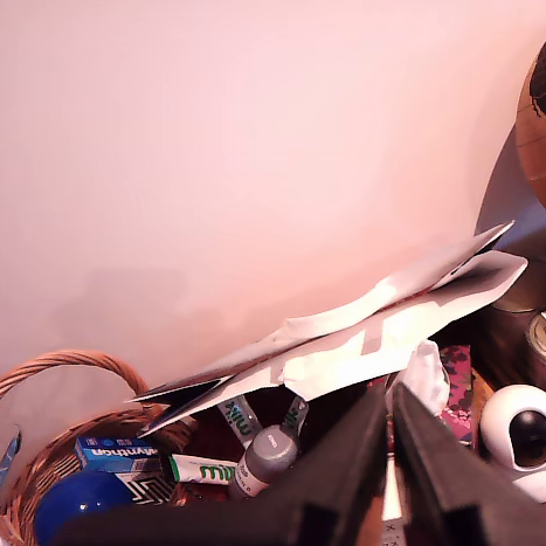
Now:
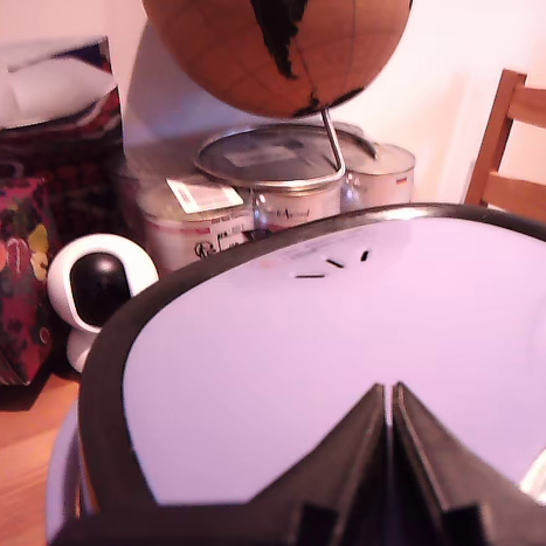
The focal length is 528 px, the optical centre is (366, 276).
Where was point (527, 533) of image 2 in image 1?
on the gripper
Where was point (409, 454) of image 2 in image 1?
on the gripper
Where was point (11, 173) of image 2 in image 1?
[439, 346]
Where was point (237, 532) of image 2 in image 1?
on the gripper
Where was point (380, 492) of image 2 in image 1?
on the gripper
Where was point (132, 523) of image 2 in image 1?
on the gripper
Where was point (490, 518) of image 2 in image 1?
on the gripper
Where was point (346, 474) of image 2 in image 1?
on the gripper
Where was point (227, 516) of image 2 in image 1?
on the gripper
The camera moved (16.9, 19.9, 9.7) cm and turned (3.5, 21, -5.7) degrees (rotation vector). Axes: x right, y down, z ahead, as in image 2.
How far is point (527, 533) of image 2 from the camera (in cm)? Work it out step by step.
Match in image 1: it moves with the camera, so can't triangulate
Depth ≈ 5.3 cm
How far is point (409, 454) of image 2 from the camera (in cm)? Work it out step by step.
Match in image 1: it moves with the camera, so can't triangulate
Depth ≈ 9.7 cm
